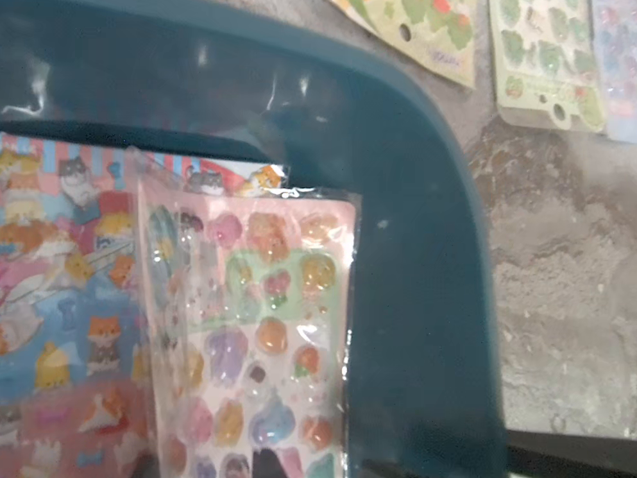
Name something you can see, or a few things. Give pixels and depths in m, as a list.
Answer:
- pink glossy sheet [276,300]: 0.130 m
- cat-patterned sheet [42,300]: 0.088 m

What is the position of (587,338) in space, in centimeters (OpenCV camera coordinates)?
(14.7, 5.3, 29.7)

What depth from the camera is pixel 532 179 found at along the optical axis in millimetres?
269

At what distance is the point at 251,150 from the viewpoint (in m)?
0.14

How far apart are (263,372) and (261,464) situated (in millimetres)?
38

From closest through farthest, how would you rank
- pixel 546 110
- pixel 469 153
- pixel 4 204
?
1. pixel 4 204
2. pixel 469 153
3. pixel 546 110

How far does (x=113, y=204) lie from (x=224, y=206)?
33mm

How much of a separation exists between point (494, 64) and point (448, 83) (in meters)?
0.04

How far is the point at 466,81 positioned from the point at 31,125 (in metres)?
0.21

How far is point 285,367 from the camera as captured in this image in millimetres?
132

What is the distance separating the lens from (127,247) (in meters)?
0.10

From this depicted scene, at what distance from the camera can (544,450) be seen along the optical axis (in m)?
0.14

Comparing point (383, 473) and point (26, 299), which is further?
point (383, 473)

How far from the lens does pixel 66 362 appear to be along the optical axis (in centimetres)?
9.1

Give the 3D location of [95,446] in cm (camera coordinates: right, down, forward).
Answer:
(-5.3, 4.6, 9.4)

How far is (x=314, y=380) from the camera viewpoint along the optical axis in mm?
143

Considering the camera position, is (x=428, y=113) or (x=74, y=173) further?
(x=428, y=113)

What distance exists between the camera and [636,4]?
13.69 inches
